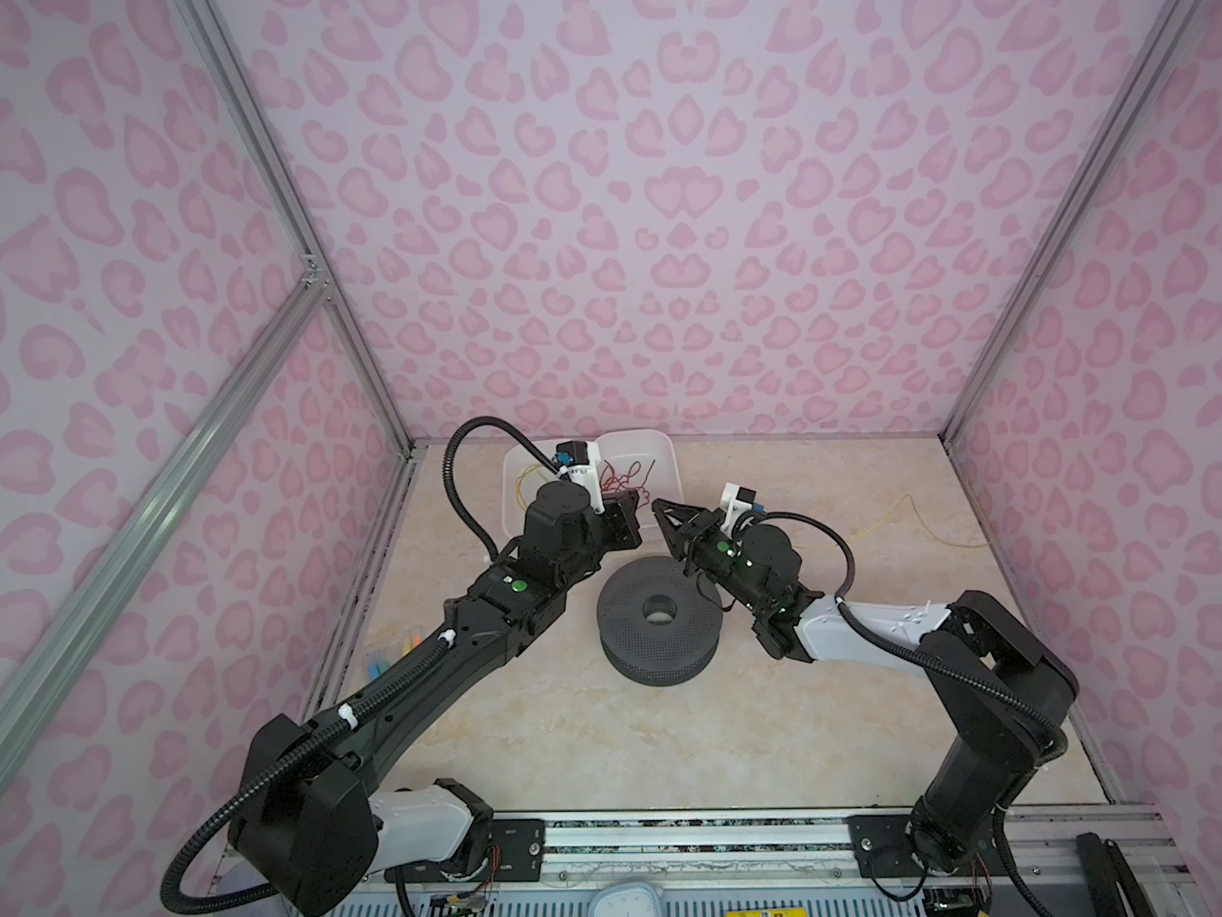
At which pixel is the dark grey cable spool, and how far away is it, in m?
(669, 645), 0.863 m
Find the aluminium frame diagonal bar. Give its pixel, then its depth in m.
(163, 502), 0.628 m
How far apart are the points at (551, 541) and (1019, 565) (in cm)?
93.2
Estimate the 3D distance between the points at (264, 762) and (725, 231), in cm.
91.0
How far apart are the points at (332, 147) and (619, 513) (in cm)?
68.5
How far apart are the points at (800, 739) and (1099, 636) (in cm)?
49.3
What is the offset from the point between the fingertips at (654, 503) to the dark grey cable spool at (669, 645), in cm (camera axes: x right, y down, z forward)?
2.2, 21.4, 4.1
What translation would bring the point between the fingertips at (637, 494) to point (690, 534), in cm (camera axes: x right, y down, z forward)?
6.8, 5.1, -5.7
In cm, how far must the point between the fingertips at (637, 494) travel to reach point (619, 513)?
10.9
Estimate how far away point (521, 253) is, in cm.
95.2
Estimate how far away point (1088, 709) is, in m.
0.91
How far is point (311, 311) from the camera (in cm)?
88.9
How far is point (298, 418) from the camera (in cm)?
92.5
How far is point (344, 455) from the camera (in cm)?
106.2
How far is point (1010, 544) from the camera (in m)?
1.09
